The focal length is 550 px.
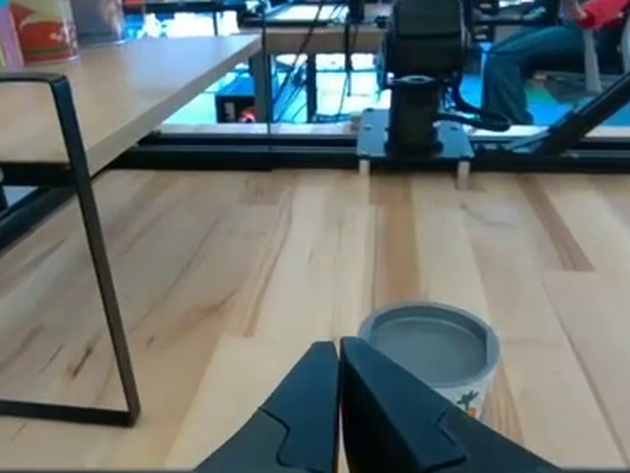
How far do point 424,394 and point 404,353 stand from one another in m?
0.191

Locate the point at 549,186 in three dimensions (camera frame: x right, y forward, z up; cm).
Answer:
(24.5, 59.2, 5.1)

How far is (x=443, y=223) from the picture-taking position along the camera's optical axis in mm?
513

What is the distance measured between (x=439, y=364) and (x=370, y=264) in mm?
192

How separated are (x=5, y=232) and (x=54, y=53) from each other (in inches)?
6.63

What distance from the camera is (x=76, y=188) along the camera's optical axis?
9.00 inches

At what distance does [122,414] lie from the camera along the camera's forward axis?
293 millimetres

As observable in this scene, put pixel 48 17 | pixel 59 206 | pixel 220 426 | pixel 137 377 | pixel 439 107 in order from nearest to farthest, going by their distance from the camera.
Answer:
pixel 220 426 < pixel 137 377 < pixel 48 17 < pixel 59 206 < pixel 439 107

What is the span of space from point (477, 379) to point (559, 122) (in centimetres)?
46.7

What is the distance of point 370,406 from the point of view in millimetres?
79

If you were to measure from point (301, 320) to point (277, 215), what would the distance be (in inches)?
6.90

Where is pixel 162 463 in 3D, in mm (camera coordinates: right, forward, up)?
(-77, 266, -115)

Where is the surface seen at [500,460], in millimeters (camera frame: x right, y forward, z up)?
(20, 60, -25)

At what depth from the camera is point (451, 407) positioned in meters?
0.075

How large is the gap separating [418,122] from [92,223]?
1.454ft

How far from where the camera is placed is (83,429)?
11.21 inches

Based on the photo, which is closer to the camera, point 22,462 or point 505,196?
point 22,462

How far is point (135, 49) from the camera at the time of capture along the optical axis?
499 mm

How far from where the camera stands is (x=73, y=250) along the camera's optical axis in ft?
1.551

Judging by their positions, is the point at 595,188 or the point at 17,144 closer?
the point at 17,144

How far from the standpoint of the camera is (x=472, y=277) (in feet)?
1.398

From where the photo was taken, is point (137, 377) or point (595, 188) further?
point (595, 188)

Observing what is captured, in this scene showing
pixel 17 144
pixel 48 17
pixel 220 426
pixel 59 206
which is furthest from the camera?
pixel 59 206
